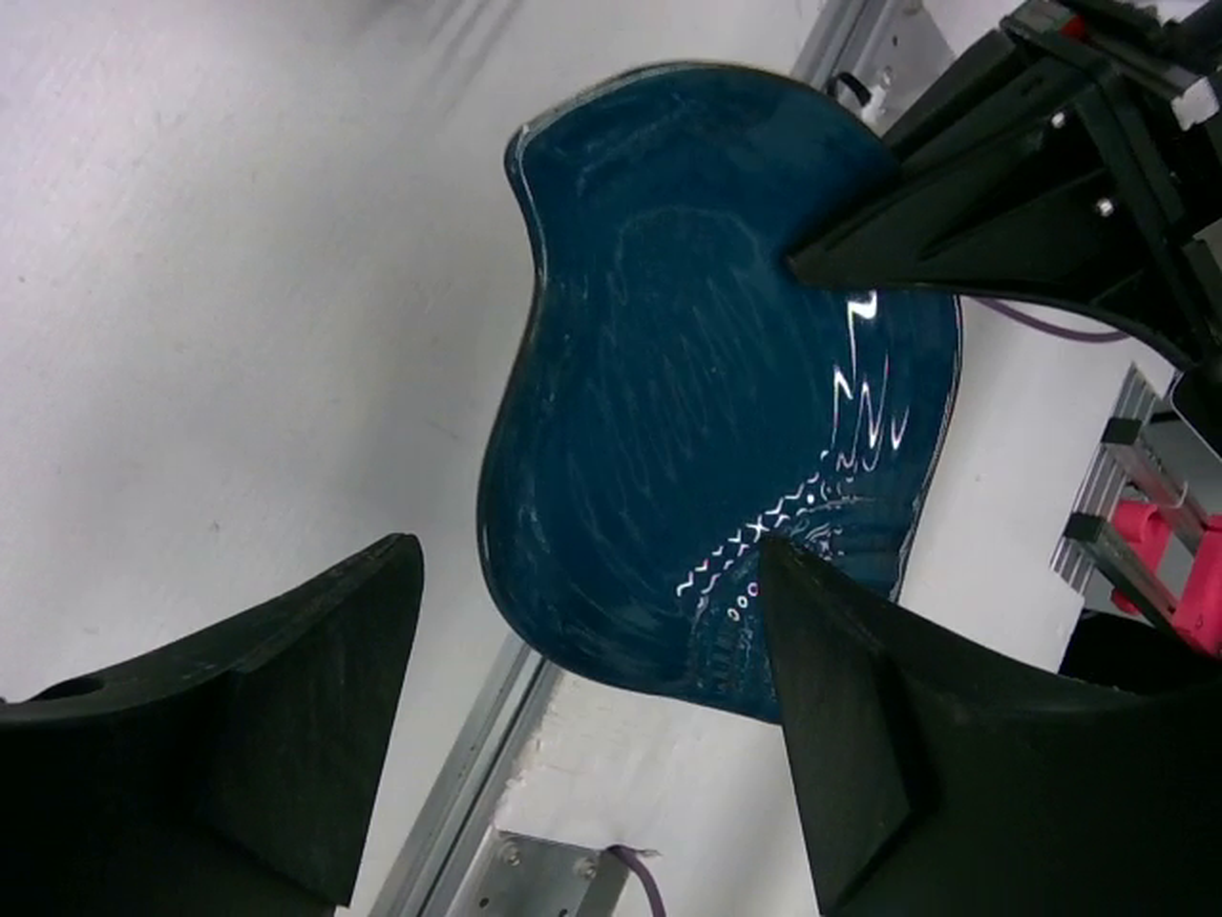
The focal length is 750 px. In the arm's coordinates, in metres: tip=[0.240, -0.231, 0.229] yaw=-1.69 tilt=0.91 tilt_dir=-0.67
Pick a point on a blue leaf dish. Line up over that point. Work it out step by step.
Blue leaf dish: pixel (701, 402)
Going straight down, the gripper lands at: (513, 520)
Gap right in the picture ≈ 0.062 m
Gap up in the picture ≈ 0.026 m
Picture right, in the arm's axes = (cos(yaw), sin(yaw)) = (cos(-1.69), sin(-1.69)) = (-0.119, -0.993)
Picture up, in the arm's axes = (-sin(yaw), cos(yaw)) = (0.993, -0.119)
Move = gap right * picture right + gap up * picture up = 0.062 * (-0.119, -0.993) + 0.026 * (0.993, -0.119) = (0.018, -0.065) m
New position = tip + move = (0.240, -0.231) + (0.018, -0.065) = (0.258, -0.296) m
Distance to move = sqrt(0.018^2 + (-0.065)^2) = 0.067 m
Lined up before the move (within 0.02 m)? 0.067 >= 0.02, so no
